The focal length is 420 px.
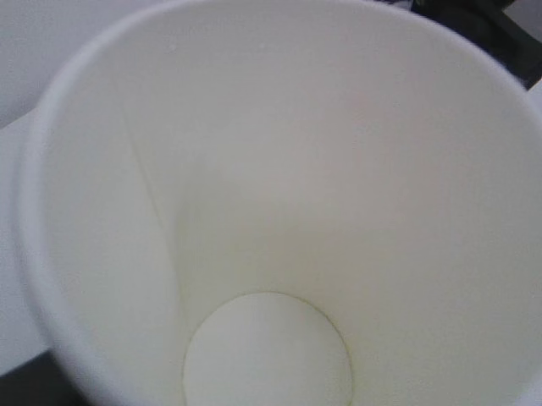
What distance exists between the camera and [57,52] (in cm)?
46.7

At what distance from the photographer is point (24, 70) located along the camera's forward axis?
1.486 feet

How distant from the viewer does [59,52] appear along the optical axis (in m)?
0.469

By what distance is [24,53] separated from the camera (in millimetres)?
443

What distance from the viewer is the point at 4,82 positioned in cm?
44.2

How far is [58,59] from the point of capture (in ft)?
1.554

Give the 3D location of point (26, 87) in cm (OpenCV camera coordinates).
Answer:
(-27.0, -11.2, 46.4)

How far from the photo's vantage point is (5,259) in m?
0.313

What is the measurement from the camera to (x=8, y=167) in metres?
0.390

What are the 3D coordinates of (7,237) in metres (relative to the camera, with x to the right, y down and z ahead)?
(-0.206, 0.038, 0.329)

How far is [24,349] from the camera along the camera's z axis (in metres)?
0.261
